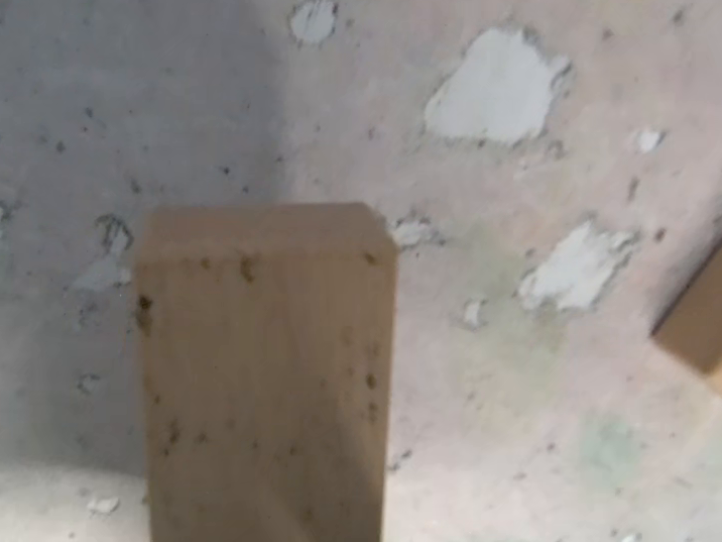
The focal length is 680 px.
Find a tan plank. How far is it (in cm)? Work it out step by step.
Location: (263, 486)
Opposite edges: (148, 482), (383, 482)
Size in pixels = 383 - 148 = 235 px
Real size ≈ 2.7 cm
Distance = focal length · real size / size in pixels = 680 · 2.7 / 235 = 7.8 cm
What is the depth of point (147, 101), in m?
0.094
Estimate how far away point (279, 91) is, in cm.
9.8
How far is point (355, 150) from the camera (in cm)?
10.3
